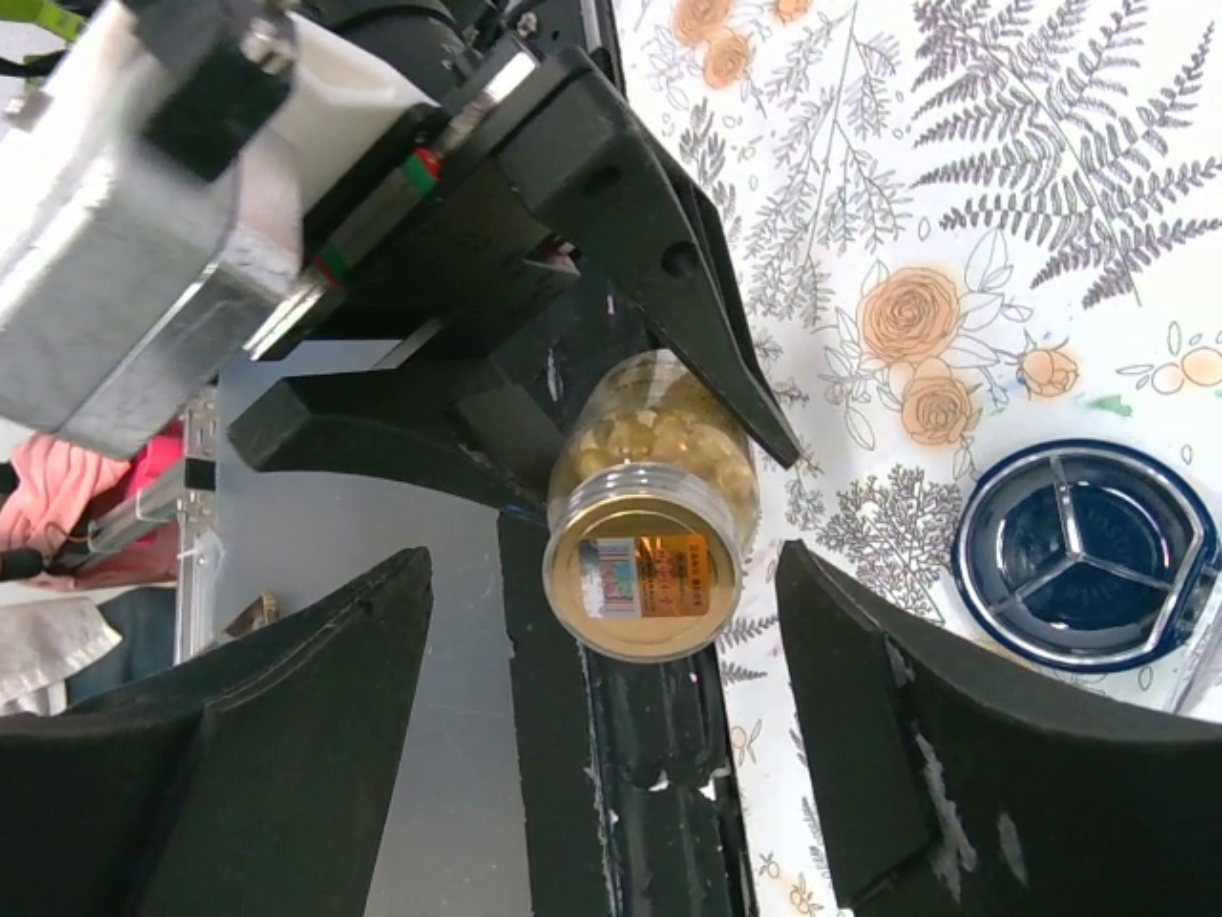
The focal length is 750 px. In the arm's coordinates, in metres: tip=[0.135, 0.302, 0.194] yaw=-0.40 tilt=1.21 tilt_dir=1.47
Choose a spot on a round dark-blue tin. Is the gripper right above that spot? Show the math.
Round dark-blue tin: pixel (1083, 562)
Where the gripper would land: (604, 563)
Gap right in the image ≈ 0.062 m
Gap up in the image ≈ 0.010 m
Image right, in the arm's axes = (cos(yaw), sin(yaw)) = (cos(-0.40), sin(-0.40)) = (0.921, -0.389)
Image up, in the arm's axes = (-sin(yaw), cos(yaw)) = (0.389, 0.921)
Move = gap right × image right + gap up × image up = 0.062 × (0.921, -0.389) + 0.010 × (0.389, 0.921) = (0.061, -0.015) m
Target = tip + move = (0.135, 0.302) + (0.061, -0.015) = (0.196, 0.287) m
Length of the move = √(0.061² + (-0.015)²) = 0.063 m
Lined up (within 0.02 m)? 0.063 ≥ 0.02, so no
